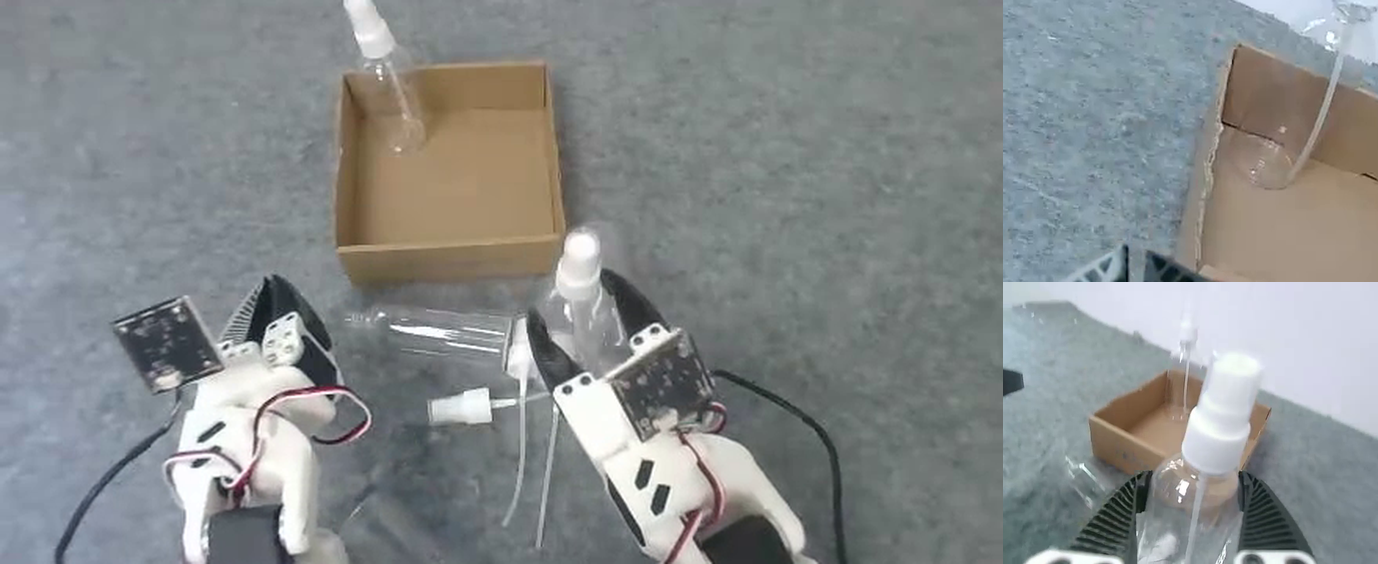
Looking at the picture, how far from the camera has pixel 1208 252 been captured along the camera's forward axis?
346mm

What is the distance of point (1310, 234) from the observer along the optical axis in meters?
0.382

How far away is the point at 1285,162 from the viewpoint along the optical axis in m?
0.412

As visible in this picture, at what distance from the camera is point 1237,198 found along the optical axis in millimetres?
381

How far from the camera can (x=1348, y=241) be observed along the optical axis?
1.277 ft

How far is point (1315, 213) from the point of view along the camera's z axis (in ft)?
1.301

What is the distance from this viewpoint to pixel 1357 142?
0.418 metres
